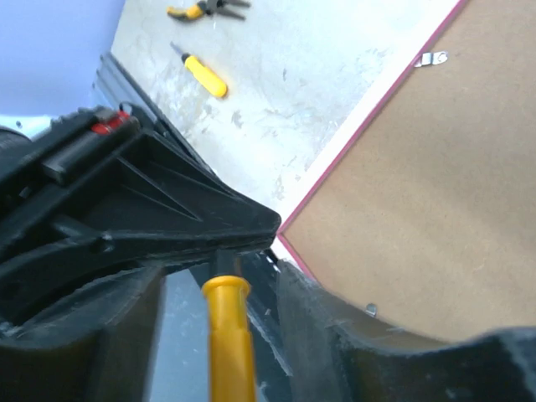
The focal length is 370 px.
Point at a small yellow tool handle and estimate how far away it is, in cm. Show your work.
Location: (225, 289)
Edge pixels: (209, 340), (251, 337)
Apparent size = √((251 − 209)² + (340 − 337)²) = 42 px
Real size ≈ 1.4 cm
Distance = focal length × real size ÷ apparent size = 370 × 1.4 ÷ 42 = 12.3 cm
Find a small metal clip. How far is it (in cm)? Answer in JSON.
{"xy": [430, 59], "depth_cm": 25.2}
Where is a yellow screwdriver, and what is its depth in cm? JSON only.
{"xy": [208, 79], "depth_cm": 43.7}
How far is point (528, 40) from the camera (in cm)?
21.1
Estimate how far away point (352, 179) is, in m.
0.296
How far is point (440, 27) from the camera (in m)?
0.244
